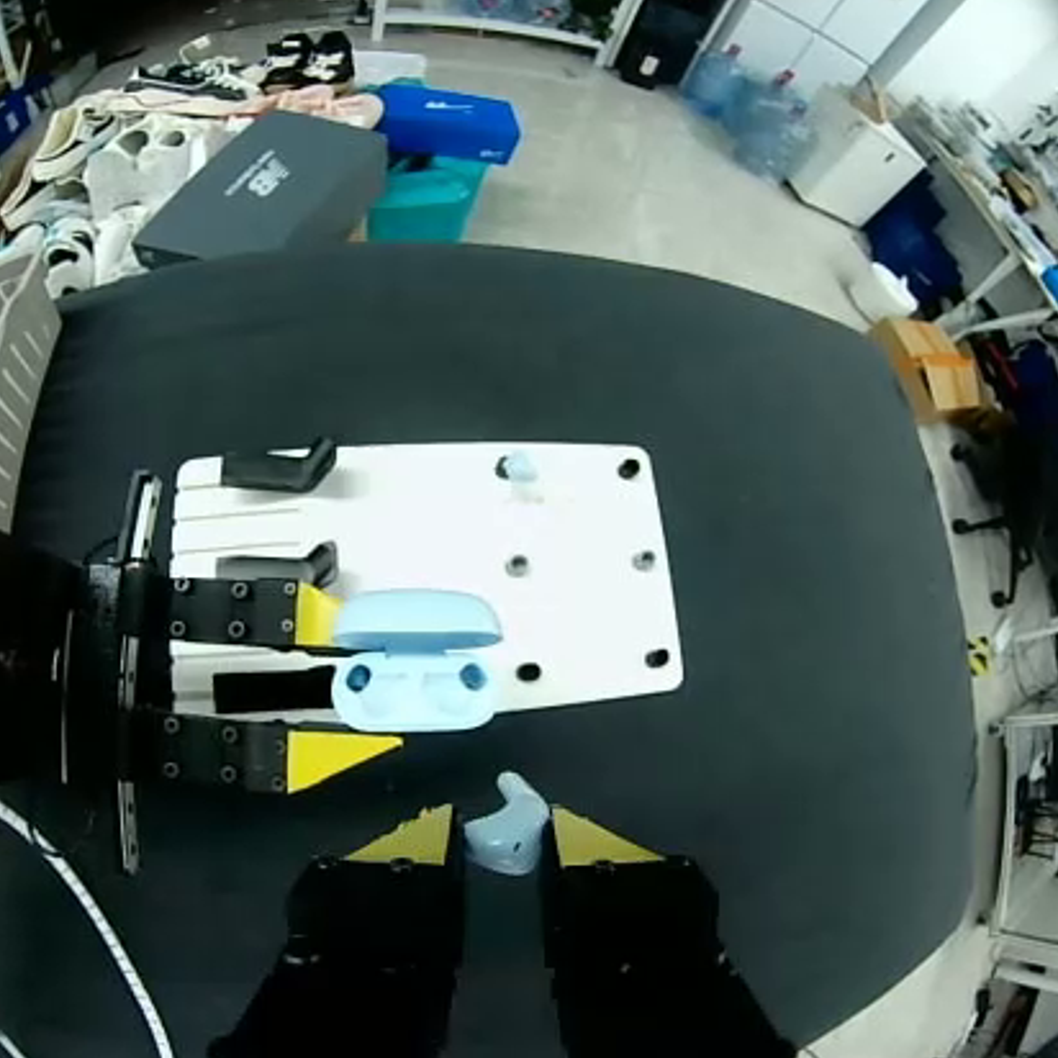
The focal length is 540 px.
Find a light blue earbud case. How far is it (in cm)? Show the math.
Position in the image: (417, 697)
Opposite edges: (417, 591), (417, 730)
Apparent size = 730 - 591 = 139 px
Physical size ~ 4.0 cm
Depth = focal length * physical size / apparent size = 540 * 4.0 / 139 = 15.5 cm
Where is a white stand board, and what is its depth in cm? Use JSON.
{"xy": [568, 555], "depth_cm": 31.7}
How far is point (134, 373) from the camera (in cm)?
28.8
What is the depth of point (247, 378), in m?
0.30
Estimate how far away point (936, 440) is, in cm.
161.3
